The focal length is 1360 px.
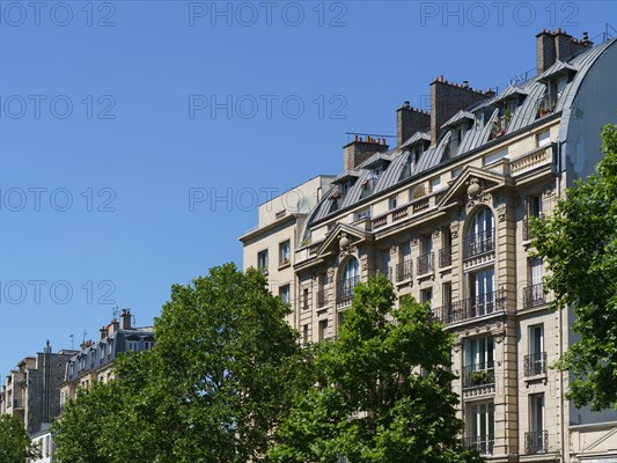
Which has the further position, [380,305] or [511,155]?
[511,155]

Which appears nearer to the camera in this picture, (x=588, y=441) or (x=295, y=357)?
(x=588, y=441)

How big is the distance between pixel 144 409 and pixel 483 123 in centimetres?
1925

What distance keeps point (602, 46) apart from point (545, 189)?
23.2 feet

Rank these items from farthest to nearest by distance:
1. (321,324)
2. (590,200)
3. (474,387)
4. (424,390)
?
(321,324), (474,387), (424,390), (590,200)

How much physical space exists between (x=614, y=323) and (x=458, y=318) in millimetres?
23318

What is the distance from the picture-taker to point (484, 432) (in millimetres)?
54721

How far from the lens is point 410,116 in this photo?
6896cm

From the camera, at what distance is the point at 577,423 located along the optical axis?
4995cm

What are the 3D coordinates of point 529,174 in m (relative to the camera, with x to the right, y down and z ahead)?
(8.63, -2.24, 53.07)

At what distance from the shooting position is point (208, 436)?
55.5 metres

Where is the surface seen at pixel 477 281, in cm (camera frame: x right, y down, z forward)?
(702, 209, 5650)

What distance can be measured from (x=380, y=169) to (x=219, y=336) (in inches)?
576

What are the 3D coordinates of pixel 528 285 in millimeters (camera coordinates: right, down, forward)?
(8600, 2105, 53166)

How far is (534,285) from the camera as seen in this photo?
52.9 meters

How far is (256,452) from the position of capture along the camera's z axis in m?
58.4

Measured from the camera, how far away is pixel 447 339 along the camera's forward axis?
4599cm

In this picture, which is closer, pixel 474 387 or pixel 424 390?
pixel 424 390

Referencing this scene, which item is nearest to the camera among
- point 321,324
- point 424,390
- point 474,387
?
point 424,390

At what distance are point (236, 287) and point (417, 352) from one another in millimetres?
15406

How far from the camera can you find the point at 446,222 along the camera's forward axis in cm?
5865

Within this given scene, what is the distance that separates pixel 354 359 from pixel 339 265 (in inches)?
822

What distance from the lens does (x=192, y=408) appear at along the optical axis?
2204 inches
